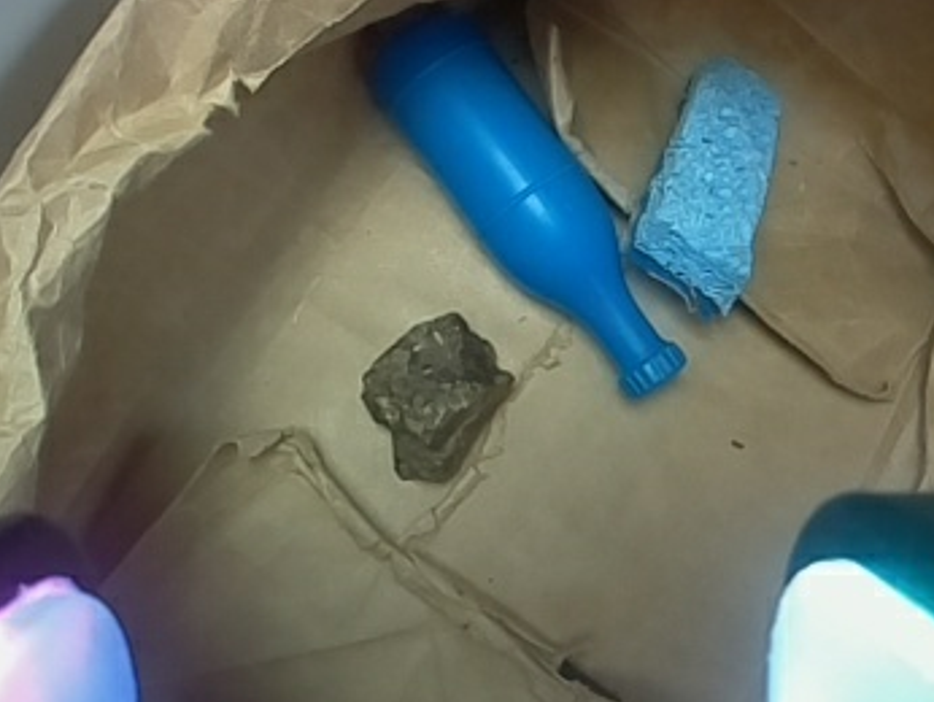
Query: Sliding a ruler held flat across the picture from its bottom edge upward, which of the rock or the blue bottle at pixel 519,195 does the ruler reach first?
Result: the rock
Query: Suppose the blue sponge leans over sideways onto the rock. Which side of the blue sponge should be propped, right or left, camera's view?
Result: left
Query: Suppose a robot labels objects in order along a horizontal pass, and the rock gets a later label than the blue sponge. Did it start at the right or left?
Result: right
